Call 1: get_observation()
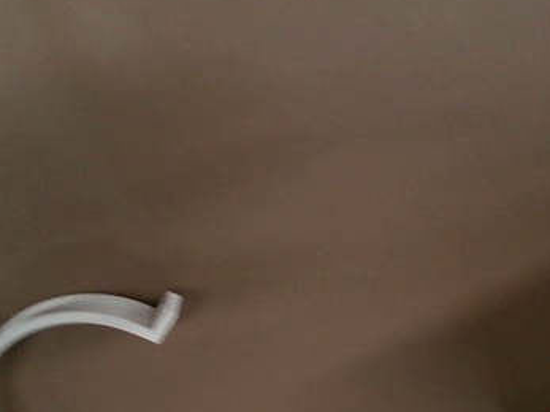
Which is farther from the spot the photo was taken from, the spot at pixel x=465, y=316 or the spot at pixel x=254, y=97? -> spot at pixel x=465, y=316
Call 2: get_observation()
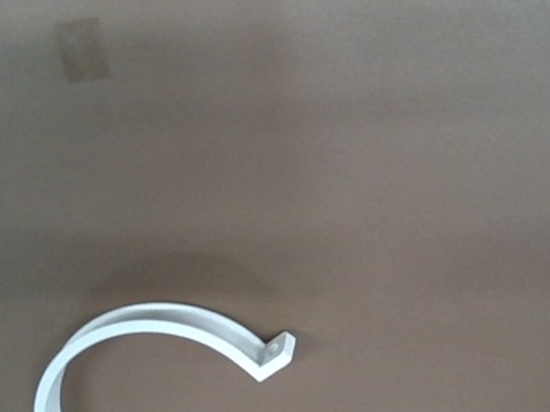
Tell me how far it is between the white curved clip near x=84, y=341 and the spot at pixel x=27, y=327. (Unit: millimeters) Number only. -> 46
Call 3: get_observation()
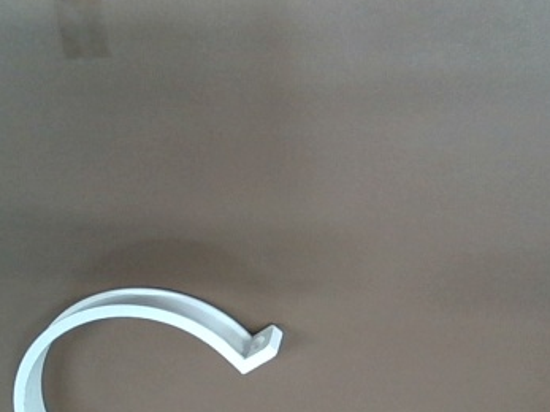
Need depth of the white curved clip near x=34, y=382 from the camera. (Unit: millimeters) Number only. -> 368
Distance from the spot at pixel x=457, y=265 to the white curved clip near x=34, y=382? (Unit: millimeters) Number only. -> 263
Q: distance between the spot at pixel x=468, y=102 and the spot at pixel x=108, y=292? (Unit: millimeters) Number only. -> 223
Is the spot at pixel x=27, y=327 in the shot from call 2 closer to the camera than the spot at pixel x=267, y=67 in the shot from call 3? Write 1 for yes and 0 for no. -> 0
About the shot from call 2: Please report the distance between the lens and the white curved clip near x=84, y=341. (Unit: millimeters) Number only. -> 347
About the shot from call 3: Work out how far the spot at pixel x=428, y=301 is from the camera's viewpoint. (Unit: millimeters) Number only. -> 346
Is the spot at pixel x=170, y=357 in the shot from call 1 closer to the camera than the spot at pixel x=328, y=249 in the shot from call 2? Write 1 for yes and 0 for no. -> 0
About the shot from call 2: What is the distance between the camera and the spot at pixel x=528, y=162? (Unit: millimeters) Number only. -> 324
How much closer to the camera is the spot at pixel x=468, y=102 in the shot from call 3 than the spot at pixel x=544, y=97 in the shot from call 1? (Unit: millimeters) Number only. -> 58
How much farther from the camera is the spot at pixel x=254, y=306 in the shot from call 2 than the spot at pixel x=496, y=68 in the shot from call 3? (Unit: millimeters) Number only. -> 50
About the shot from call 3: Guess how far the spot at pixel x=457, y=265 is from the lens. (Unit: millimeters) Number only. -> 338
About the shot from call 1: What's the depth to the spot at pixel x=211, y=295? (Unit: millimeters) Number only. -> 392
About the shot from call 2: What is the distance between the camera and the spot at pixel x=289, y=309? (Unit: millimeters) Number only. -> 356
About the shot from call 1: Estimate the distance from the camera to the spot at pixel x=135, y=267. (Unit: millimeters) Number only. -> 381
